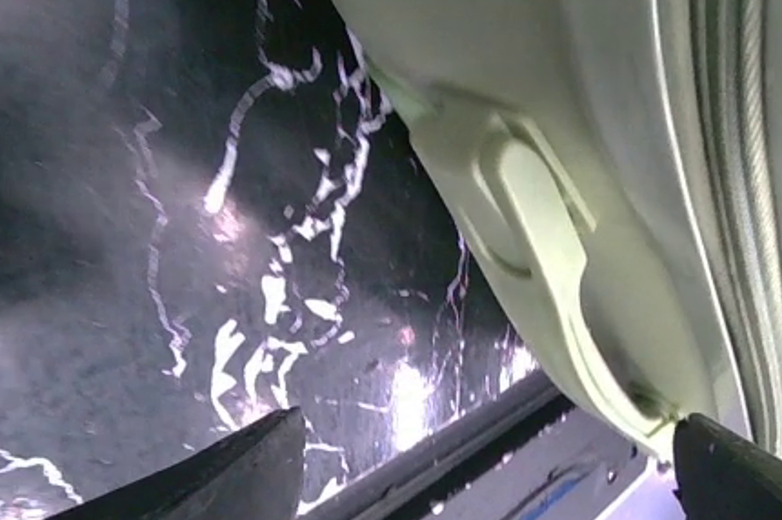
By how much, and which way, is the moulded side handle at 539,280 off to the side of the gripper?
Right 11 mm

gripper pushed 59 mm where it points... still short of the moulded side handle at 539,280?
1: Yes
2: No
2

